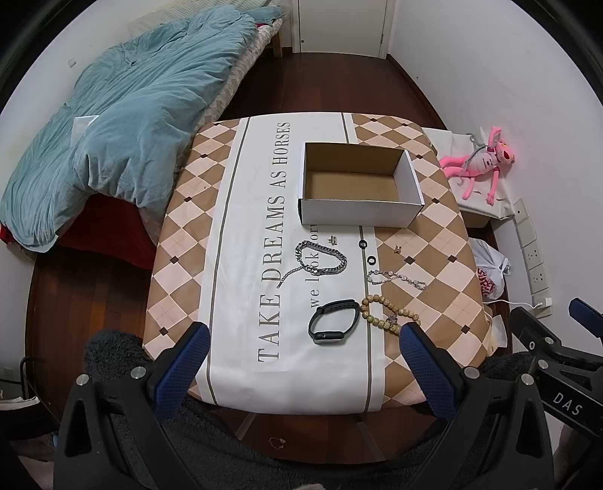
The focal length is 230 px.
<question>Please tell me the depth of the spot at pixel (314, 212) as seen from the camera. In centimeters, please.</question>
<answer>Maybe 32.9 centimeters.</answer>
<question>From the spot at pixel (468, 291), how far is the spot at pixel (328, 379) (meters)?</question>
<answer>About 0.259 meters.</answer>
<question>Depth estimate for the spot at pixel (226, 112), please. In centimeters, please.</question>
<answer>It's 118.9 centimeters away.</answer>
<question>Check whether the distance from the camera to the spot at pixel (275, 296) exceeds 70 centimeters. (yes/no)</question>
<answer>no</answer>
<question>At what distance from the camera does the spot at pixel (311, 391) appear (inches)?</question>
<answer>Maybe 10.8 inches.</answer>
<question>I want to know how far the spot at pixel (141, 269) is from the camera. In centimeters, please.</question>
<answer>80.7 centimeters from the camera.</answer>
